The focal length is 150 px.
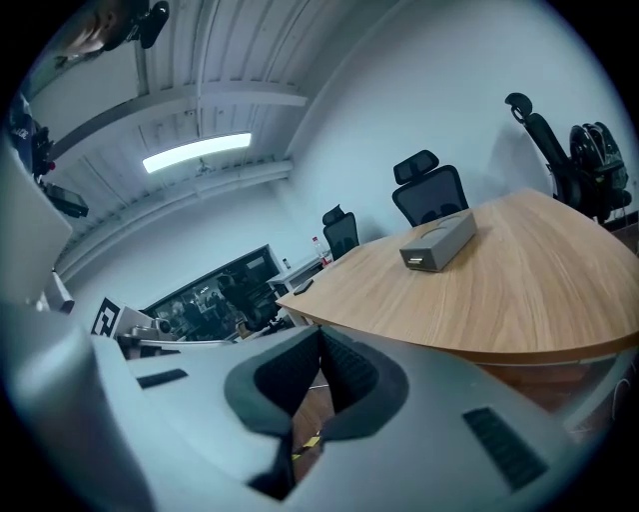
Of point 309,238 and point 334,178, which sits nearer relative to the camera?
point 334,178

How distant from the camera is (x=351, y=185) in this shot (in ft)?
6.292

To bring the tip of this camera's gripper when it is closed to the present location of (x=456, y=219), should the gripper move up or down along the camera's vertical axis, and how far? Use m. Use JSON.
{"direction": "up", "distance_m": 0.152}

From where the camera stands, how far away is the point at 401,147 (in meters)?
1.257

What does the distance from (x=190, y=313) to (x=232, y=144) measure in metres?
2.775

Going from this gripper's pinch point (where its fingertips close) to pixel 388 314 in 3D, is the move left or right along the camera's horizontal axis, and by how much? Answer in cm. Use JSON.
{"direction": "right", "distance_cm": 14.8}

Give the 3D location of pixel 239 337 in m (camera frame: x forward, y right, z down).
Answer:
(2.343, -1.465, 1.539)

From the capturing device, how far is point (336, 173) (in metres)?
2.004

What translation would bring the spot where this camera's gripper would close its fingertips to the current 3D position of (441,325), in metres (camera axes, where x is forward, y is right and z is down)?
(0.073, 0.193, 0.058)

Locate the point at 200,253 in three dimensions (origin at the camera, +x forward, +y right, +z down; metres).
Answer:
(2.260, -2.112, 0.014)

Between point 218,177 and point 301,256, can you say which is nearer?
point 218,177

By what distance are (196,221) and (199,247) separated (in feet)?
1.617

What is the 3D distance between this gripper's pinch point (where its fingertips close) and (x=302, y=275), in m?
2.108

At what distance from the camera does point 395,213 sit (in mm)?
1647

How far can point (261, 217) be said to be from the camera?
2840 mm

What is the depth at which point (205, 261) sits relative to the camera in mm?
2288

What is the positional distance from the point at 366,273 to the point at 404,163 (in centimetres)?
100.0

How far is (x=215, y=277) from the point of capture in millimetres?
2392

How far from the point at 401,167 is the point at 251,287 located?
2870mm

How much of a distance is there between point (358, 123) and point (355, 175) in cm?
64.1

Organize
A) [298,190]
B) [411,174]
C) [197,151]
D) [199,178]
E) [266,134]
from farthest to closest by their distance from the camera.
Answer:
[298,190], [266,134], [199,178], [197,151], [411,174]

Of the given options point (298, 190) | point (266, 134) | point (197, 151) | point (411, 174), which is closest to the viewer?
point (411, 174)

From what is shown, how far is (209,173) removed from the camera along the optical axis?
88.02 inches

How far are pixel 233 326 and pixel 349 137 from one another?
138.82 inches

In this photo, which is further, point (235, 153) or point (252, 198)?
point (252, 198)

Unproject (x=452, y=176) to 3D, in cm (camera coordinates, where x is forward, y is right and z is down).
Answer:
(80.2, 95.0, -54.5)

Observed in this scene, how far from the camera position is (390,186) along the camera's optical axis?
5.093ft
